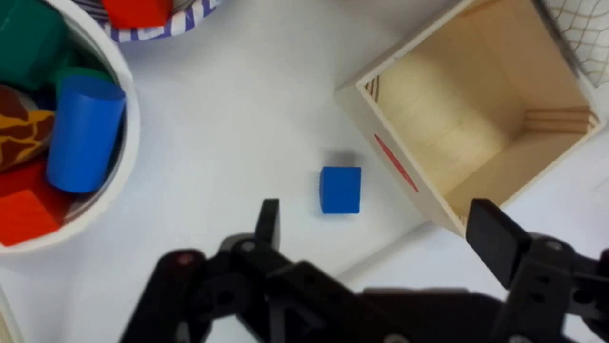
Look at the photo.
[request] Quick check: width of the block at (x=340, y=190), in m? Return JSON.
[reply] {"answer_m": 0.03}
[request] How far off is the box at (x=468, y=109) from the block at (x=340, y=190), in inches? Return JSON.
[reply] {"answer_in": 5}
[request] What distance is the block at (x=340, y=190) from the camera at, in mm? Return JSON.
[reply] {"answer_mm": 268}
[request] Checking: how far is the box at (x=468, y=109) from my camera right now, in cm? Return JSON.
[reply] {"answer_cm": 29}
